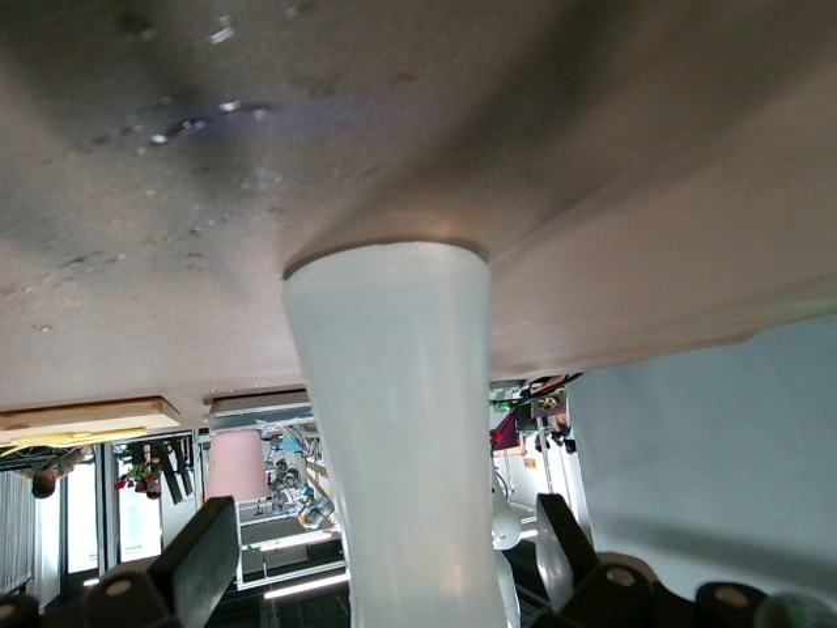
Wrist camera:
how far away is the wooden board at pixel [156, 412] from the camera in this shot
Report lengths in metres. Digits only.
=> 0.475
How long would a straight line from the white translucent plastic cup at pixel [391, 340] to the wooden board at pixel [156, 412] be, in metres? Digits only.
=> 0.418
